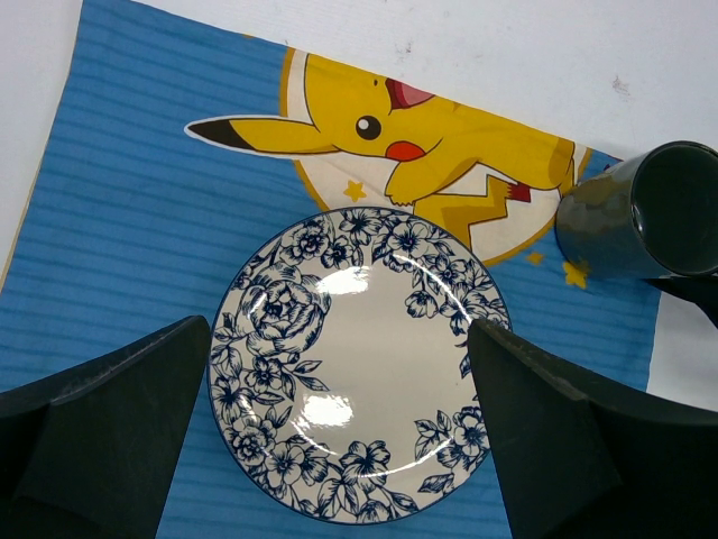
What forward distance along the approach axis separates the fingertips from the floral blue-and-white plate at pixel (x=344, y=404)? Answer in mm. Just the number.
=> 44
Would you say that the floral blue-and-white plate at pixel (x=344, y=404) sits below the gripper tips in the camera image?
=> yes
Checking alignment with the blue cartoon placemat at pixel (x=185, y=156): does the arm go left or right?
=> left
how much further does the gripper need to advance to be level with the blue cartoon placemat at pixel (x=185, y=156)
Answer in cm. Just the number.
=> 17.4
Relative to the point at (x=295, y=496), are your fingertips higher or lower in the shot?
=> higher
